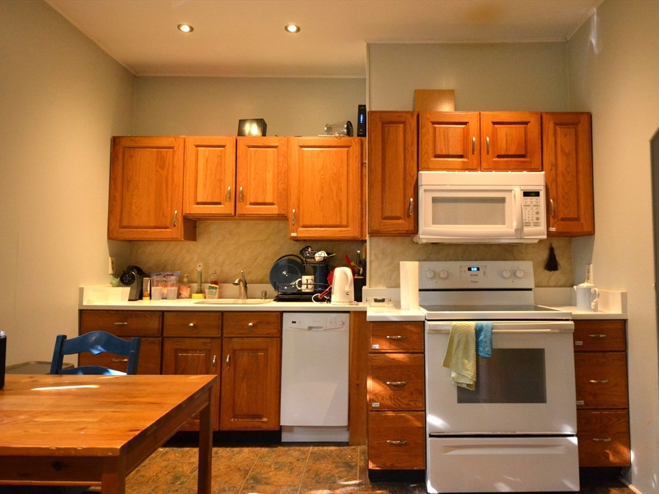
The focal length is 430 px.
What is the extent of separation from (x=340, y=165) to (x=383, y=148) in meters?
0.42

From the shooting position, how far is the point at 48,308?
7.98 feet

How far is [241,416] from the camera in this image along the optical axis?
8.73 feet

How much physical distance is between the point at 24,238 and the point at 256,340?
1375 millimetres

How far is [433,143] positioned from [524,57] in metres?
0.98

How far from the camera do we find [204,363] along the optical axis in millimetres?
2669

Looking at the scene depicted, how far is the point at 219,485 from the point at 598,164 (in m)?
2.77

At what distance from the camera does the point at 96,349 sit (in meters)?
1.66

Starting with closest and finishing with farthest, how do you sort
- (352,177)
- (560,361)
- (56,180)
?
(560,361) < (56,180) < (352,177)

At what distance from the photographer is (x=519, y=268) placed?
107 inches

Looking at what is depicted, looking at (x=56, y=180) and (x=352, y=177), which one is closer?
(x=56, y=180)

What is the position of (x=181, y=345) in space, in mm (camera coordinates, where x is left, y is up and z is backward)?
(922, -614, -2674)

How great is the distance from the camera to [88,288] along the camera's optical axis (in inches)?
108

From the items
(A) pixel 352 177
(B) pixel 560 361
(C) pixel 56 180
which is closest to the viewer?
(B) pixel 560 361

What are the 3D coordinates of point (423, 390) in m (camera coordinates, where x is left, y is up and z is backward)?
(-0.48, -0.73, -2.20)

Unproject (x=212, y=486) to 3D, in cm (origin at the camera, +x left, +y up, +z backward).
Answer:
(60, -123, -220)

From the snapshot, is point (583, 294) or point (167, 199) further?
point (167, 199)

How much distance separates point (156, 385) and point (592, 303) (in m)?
2.27

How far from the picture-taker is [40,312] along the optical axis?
2378 mm

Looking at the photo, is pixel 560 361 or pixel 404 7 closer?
pixel 560 361

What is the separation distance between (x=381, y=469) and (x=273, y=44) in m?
2.72

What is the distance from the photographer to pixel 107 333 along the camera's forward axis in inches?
66.1

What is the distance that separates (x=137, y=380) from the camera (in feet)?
4.71
